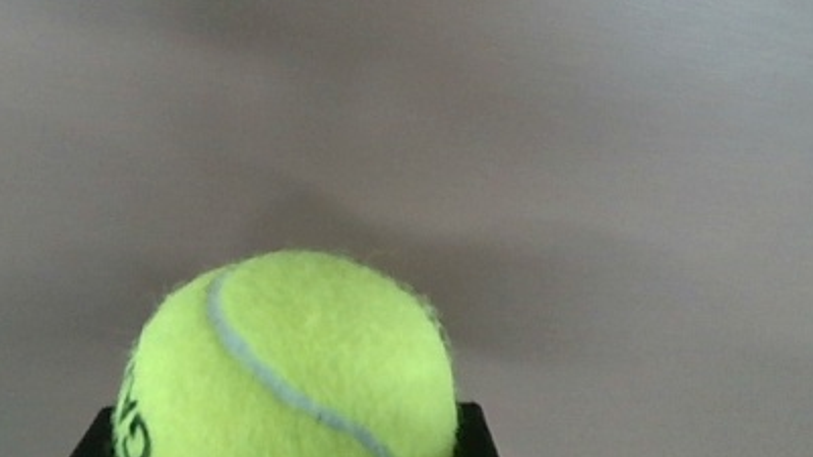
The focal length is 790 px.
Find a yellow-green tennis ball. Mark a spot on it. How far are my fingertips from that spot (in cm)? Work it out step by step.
Where the fingertips would meet: at (290, 437), depth: about 16.4 cm
Yellow-green tennis ball: at (285, 411), depth: about 12.4 cm
Forward = object depth - fingertip depth = 12.4 - 16.4 = -4.0 cm
Right of the fingertips: about 0.2 cm
Down from the fingertips: about -1.9 cm
Total distance = sqrt(forward^2 + right^2 + down^2) = sqrt((-4.0)^2 + 0.2^2 + (-1.9)^2) = 4.4 cm
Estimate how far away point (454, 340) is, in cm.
21.7
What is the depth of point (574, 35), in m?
0.195
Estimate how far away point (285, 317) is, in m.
0.134
